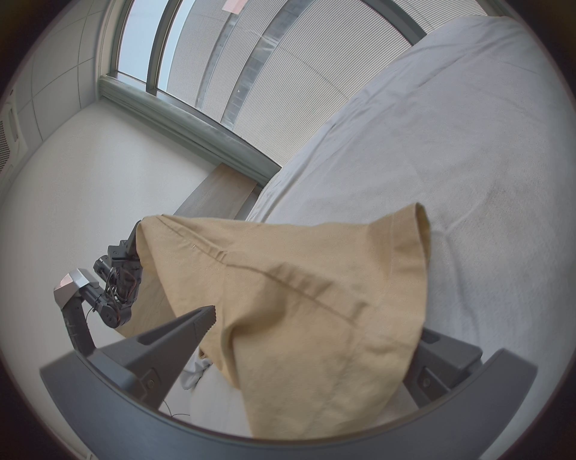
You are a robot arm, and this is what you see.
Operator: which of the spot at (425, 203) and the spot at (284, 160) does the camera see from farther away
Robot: The spot at (284, 160).
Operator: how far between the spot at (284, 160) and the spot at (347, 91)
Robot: Approximately 0.76m.
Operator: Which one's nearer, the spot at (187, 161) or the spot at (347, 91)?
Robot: The spot at (347, 91).
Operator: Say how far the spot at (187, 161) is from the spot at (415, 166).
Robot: Approximately 1.61m.
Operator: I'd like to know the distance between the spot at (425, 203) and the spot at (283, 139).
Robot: Approximately 1.31m.
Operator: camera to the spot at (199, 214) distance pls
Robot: Approximately 1.04m.
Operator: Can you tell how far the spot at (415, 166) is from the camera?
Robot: Approximately 0.13m.
